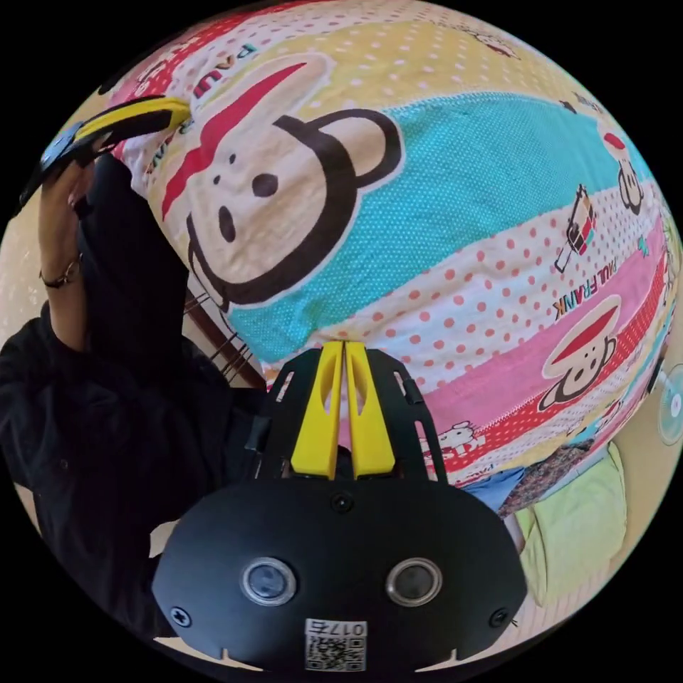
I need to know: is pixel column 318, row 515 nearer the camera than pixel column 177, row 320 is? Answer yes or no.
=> yes
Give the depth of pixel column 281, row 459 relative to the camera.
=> approx. 5.8cm
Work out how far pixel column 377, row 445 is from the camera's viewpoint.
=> approx. 6.3cm
